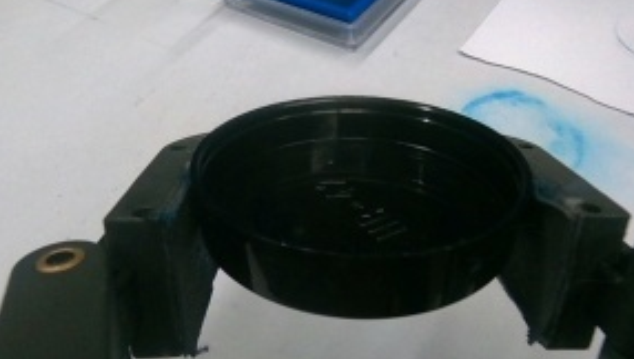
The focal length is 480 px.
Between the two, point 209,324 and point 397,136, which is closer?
point 397,136

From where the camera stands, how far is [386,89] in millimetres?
207

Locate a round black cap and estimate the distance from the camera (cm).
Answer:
(360, 207), 8.8 cm

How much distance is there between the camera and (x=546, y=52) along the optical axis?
20.4 cm

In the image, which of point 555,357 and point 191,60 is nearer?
point 555,357

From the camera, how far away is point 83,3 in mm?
297

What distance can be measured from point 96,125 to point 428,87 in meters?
0.152

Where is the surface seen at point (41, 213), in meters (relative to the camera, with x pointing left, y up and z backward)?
(0.114, -0.014, -0.198)

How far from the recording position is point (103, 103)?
0.772 feet

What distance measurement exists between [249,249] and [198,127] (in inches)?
6.02

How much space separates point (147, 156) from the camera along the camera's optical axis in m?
0.208

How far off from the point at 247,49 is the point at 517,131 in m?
0.133

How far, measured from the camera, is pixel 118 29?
0.893 ft

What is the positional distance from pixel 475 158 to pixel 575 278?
0.029 meters

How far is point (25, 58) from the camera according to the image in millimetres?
271

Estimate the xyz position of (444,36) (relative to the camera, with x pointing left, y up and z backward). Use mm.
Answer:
(-58, 65, -222)

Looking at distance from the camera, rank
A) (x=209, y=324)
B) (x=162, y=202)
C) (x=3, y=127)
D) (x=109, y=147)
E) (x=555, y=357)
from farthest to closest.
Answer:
1. (x=3, y=127)
2. (x=109, y=147)
3. (x=209, y=324)
4. (x=555, y=357)
5. (x=162, y=202)

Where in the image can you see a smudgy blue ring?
(524,122)

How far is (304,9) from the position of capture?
23.1 centimetres
